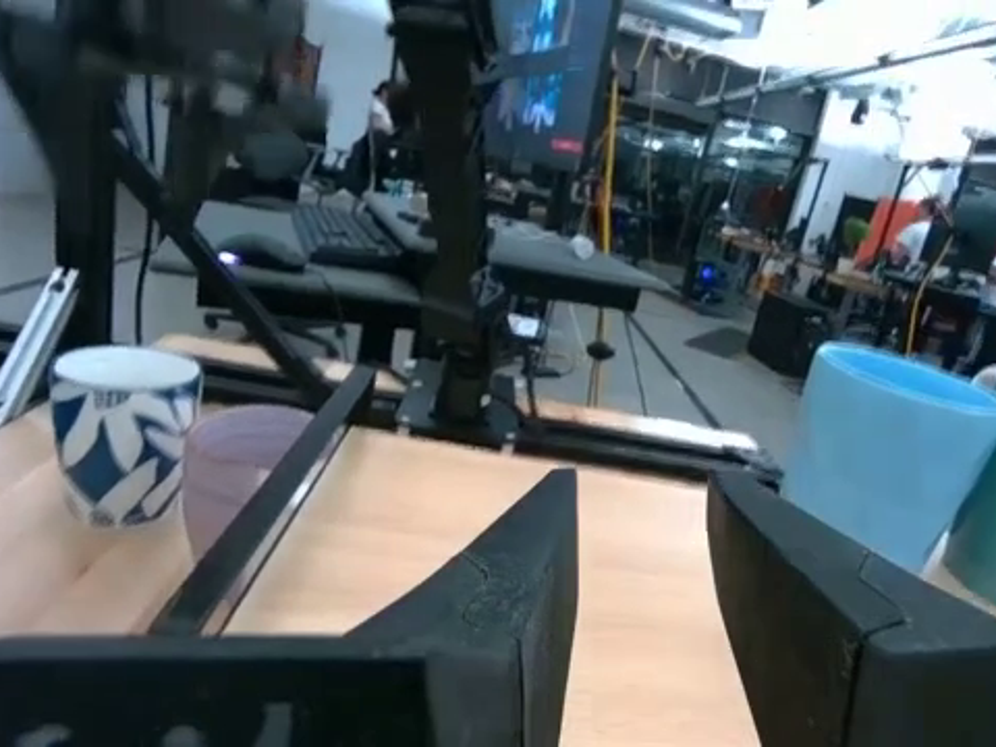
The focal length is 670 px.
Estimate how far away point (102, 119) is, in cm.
57.8
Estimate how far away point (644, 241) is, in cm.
526.1
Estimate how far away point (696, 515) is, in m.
0.351
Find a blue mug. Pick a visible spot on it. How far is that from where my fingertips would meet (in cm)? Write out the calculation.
Where the fingertips would meet: at (651, 492), depth ≈ 10.9 cm
Blue mug: at (123, 395), depth ≈ 41.9 cm
Ahead = object depth - fingertip depth = 41.9 - 10.9 = 31.0 cm
Right of the fingertips ≈ -30.2 cm
Down from the fingertips ≈ -0.7 cm
Distance = √(ahead² + right² + down²) = √(31.0² + (-30.2)² + (-0.7)²) = 43.3 cm
